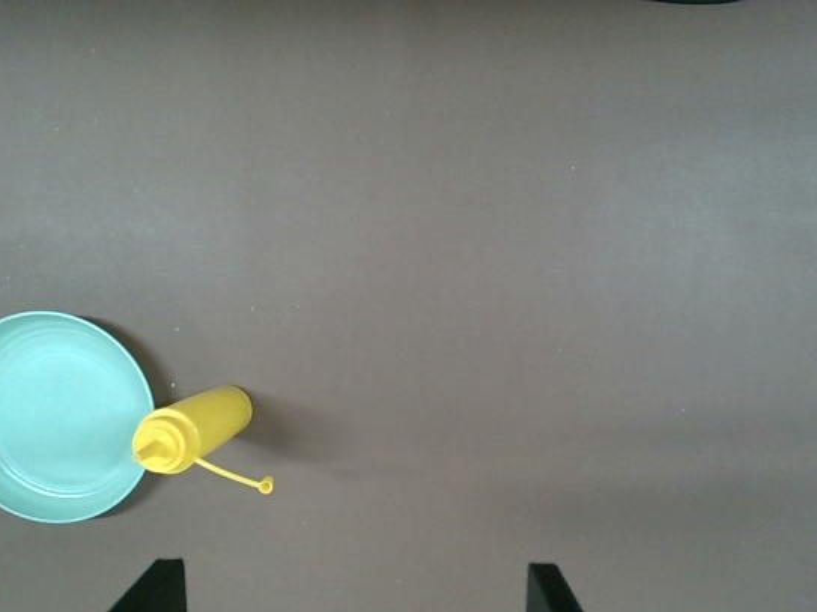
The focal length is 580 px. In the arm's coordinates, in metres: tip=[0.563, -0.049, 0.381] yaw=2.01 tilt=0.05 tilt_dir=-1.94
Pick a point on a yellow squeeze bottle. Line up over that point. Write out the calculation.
Yellow squeeze bottle: pixel (182, 432)
Spot straight below the gripper: (398, 395)
Offset right in the picture ≈ -0.143 m
Offset up in the picture ≈ -0.004 m
Picture right, in the arm's axes = (cos(yaw), sin(yaw)) = (cos(2.01), sin(2.01)) = (-0.425, 0.905)
Picture up, in the arm's axes = (-sin(yaw), cos(yaw)) = (-0.905, -0.425)
Move = offset right * picture right + offset up * picture up = -0.143 * (-0.425, 0.905) + (-0.004) * (-0.905, -0.425) = (0.064, -0.128) m
Target = tip + move = (0.563, -0.049) + (0.064, -0.128) = (0.627, -0.177) m
Length of the move = sqrt(0.064^2 + (-0.128)^2) = 0.143 m
Lined up before the move (within 0.02 m)? 0.143 >= 0.02, so no
